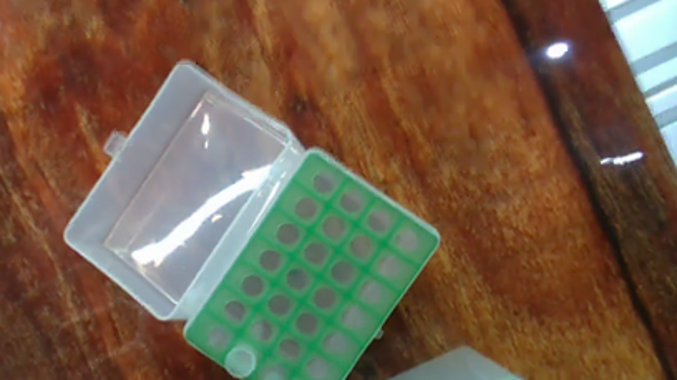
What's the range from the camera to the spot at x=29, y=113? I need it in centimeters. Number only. 51.9
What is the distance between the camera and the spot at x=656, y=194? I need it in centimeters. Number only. 53.5
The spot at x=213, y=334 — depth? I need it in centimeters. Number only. 39.0
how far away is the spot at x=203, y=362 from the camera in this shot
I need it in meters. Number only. 0.521
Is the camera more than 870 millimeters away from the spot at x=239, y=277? Nope
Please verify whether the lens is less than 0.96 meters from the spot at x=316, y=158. Yep
